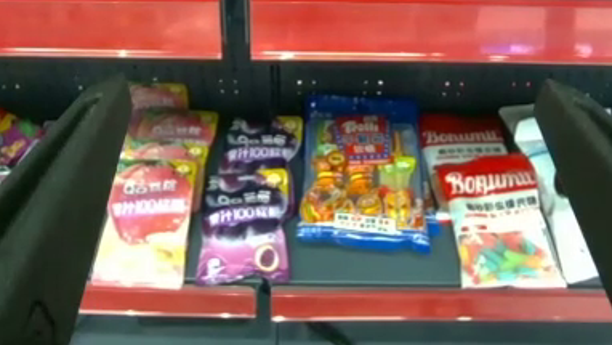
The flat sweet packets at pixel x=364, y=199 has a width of 151mm.
